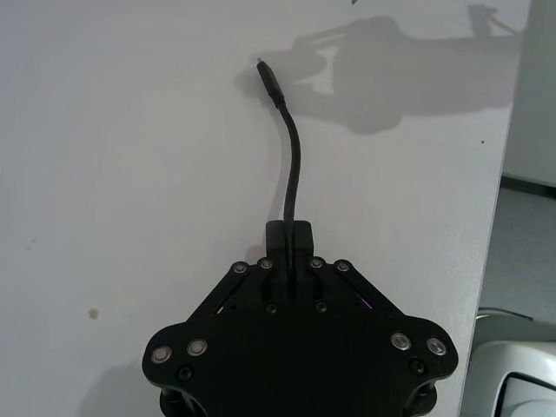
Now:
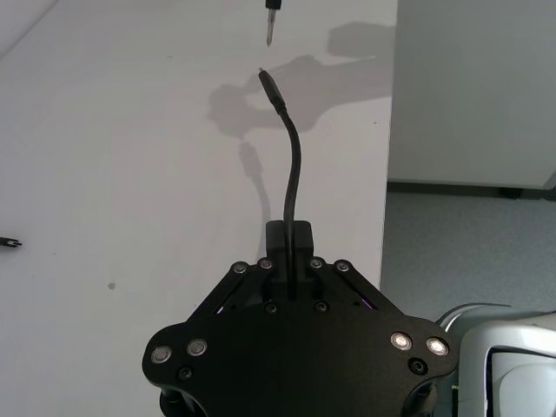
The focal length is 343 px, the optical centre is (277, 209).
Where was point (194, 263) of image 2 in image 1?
hidden
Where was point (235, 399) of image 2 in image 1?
on the gripper
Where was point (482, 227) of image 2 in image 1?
[520, 227]
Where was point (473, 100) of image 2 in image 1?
out of view
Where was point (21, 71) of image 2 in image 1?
out of view
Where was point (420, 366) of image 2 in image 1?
on the gripper
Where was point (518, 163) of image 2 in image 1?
out of view
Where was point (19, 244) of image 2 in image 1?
out of view
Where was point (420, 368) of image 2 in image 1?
on the gripper
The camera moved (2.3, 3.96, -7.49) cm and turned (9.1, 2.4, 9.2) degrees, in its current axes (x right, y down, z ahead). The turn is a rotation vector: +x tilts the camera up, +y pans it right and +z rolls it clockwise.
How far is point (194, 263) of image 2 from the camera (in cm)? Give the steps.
Same point in image 1: hidden, so can't triangulate
Depth: about 22.5 cm
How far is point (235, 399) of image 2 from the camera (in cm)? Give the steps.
Same point in image 1: it moves with the camera, so can't triangulate
Depth: about 8.7 cm
